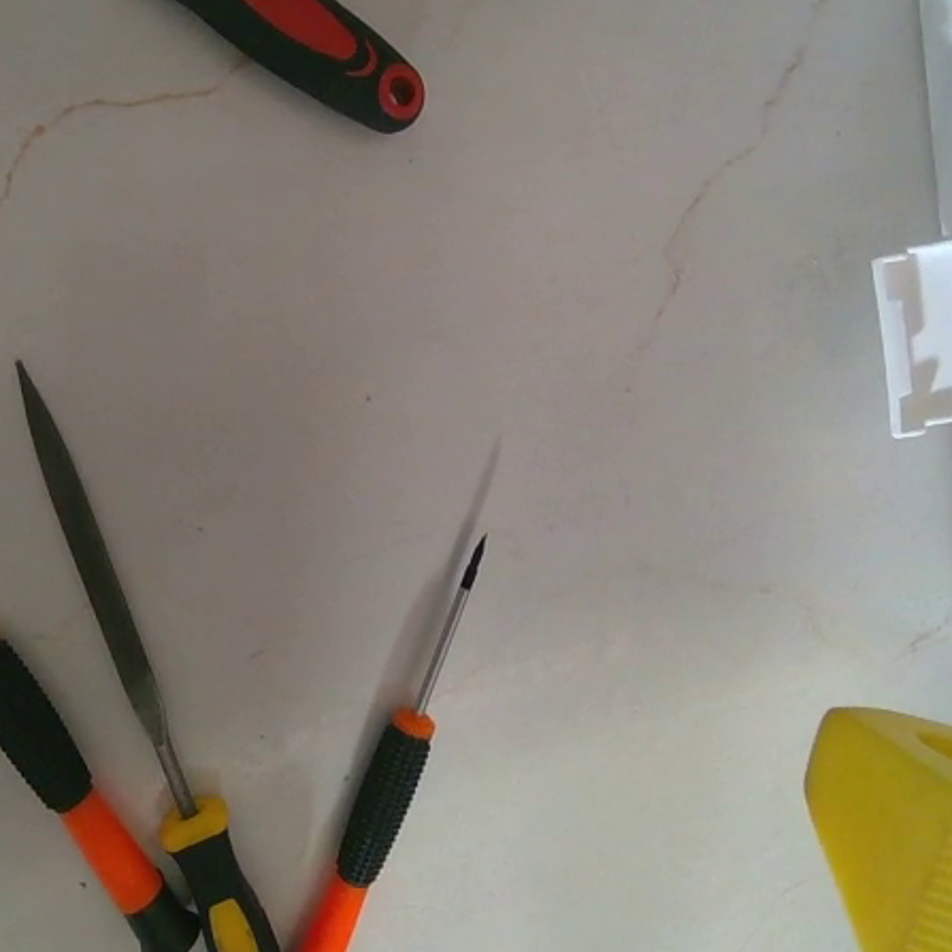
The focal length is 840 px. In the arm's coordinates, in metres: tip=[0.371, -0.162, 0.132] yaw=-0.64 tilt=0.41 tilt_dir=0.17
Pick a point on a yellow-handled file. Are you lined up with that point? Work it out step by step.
Yellow-handled file: pixel (96, 573)
Going straight down, the gripper lands at: (252, 523)
Offset right in the image ~ -0.036 m
Offset up in the image ~ -0.008 m
Image right, in the arm's axes = (cos(yaw), sin(yaw)) = (cos(-0.64), sin(-0.64)) = (0.802, -0.597)
Image up, in the arm's axes = (-sin(yaw), cos(yaw)) = (0.597, 0.802)
Move = offset right * image right + offset up * image up = -0.036 * (0.802, -0.597) + (-0.008) * (0.597, 0.802) = (-0.034, 0.015) m
Goal = tip + move = (0.371, -0.162) + (-0.034, 0.015) = (0.337, -0.147) m
Distance to move = sqrt((-0.034)**2 + 0.015**2) = 0.037 m
Lined up (within 0.02 m)? 0.037 >= 0.02, so no
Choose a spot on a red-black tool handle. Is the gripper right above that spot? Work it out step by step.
Red-black tool handle: pixel (280, 9)
Going straight down, the gripper lands at: (252, 523)
Offset right in the image ~ 0.006 m
Offset up in the image ~ 0.109 m
Image right, in the arm's axes = (cos(yaw), sin(yaw)) = (cos(-0.64), sin(-0.64)) = (0.802, -0.597)
Image up, in the arm's axes = (-sin(yaw), cos(yaw)) = (0.597, 0.802)
Move = offset right * image right + offset up * image up = 0.006 * (0.802, -0.597) + 0.109 * (0.597, 0.802) = (0.070, 0.084) m
Goal = tip + move = (0.371, -0.162) + (0.070, 0.084) = (0.441, -0.078) m
Distance to move = sqrt(0.070**2 + 0.084**2) = 0.109 m
Lined up (within 0.02 m)? 0.109 >= 0.02, so no
